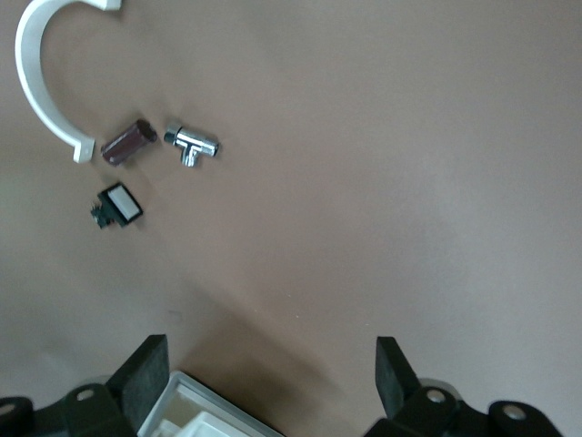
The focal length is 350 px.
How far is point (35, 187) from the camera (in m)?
0.467
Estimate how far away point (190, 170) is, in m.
0.425
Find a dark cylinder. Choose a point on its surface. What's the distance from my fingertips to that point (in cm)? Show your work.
Where the fingertips would meet: at (271, 355), depth ≈ 16.4 cm
Dark cylinder: at (127, 142), depth ≈ 39.6 cm
Ahead = object depth - fingertip depth = 39.6 - 16.4 = 23.2 cm
Right of the fingertips ≈ -17.7 cm
Down from the fingertips ≈ -15.2 cm
Distance = √(ahead² + right² + down²) = √(23.2² + (-17.7)² + (-15.2)²) = 32.9 cm
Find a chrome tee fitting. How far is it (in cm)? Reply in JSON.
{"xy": [191, 146], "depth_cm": 39.2}
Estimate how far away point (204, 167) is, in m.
0.420
